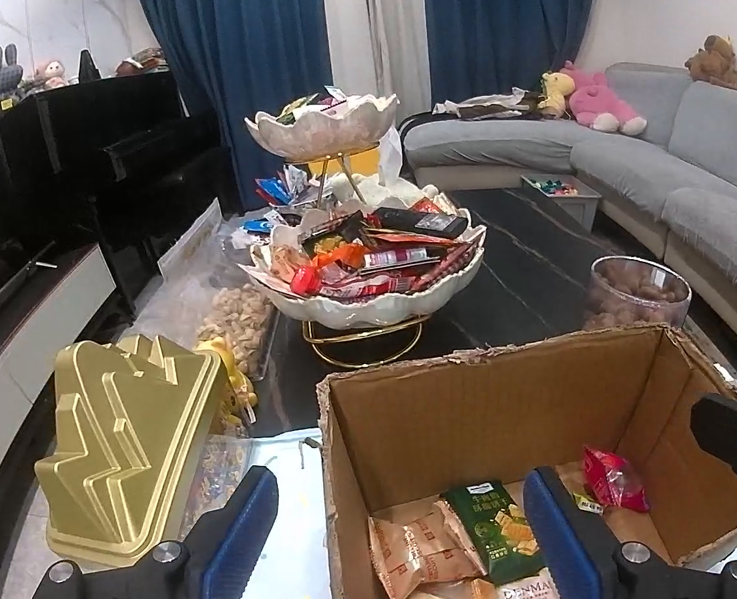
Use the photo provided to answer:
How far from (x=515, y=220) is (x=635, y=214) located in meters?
0.79

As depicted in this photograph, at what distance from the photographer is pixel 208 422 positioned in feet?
0.95

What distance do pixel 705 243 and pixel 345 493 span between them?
1.14m

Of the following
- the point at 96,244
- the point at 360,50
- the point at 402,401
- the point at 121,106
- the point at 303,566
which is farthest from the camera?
the point at 360,50

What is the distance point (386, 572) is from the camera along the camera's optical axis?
20.6cm

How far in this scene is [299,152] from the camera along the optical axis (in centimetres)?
45.4

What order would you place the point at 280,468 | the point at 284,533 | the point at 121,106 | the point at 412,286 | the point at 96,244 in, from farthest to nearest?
the point at 121,106
the point at 96,244
the point at 412,286
the point at 280,468
the point at 284,533

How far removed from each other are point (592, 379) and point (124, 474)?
311 mm

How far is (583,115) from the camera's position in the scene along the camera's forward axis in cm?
184.3

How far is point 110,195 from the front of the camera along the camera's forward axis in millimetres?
1356

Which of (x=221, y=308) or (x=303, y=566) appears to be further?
(x=221, y=308)

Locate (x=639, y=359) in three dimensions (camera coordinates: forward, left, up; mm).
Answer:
(229, -185, -34)

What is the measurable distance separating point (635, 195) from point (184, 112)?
2.57 m

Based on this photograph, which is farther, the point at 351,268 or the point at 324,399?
the point at 351,268

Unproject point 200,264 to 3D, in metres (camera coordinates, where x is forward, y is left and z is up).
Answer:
(0.464, 0.204, 0.048)

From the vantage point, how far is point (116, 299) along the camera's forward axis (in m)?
1.42

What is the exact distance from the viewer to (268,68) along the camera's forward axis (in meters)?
2.08

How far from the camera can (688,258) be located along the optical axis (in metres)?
0.93

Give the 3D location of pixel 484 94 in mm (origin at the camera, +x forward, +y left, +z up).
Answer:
(2256, -690, 1326)

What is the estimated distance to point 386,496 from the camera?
27.6 cm

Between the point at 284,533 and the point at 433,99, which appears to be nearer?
the point at 284,533

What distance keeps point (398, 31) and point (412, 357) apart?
235.2 centimetres

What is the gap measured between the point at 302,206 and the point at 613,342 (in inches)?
26.48
